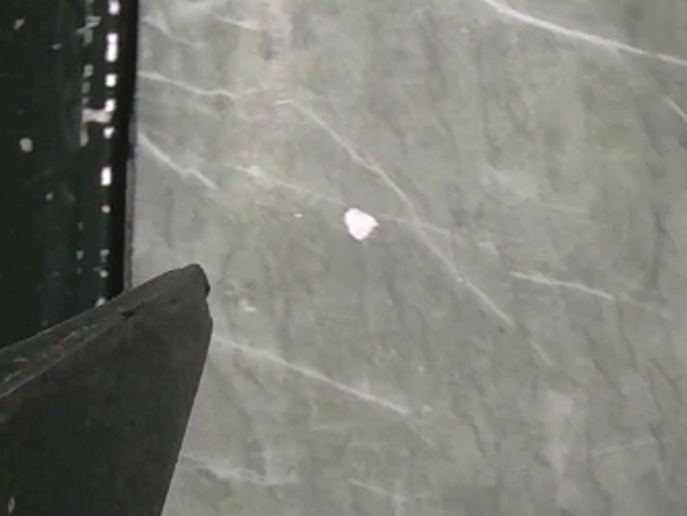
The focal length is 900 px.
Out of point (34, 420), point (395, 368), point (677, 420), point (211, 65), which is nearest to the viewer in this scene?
point (34, 420)

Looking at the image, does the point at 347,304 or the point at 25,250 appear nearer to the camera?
the point at 347,304

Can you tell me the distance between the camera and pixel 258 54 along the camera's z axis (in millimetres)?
292

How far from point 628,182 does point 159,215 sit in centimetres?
14.6

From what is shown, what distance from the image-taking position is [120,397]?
126 millimetres

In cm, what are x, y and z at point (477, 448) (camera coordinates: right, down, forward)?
(4.0, 5.5, 26.4)

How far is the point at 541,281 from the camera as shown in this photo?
0.865ft

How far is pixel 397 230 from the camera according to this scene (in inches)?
10.86

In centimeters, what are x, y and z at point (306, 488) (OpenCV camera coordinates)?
(-0.9, 6.7, 27.5)

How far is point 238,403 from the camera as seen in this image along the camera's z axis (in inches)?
11.13

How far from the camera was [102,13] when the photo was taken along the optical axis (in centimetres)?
30.6

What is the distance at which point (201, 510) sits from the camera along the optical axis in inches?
11.11

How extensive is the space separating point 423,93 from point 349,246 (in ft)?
0.173

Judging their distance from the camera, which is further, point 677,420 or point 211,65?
point 211,65

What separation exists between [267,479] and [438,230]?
8.9 cm

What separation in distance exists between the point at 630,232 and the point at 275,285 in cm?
10.9

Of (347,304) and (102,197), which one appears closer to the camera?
(347,304)

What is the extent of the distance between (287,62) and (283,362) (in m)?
0.094

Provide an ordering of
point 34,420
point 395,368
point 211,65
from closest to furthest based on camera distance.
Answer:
point 34,420 < point 395,368 < point 211,65

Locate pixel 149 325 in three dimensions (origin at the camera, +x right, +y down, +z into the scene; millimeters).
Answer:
(-27, 9, 134)

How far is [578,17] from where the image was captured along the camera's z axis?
10.55 inches

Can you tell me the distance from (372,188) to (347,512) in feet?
0.315

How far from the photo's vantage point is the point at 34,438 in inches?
4.11
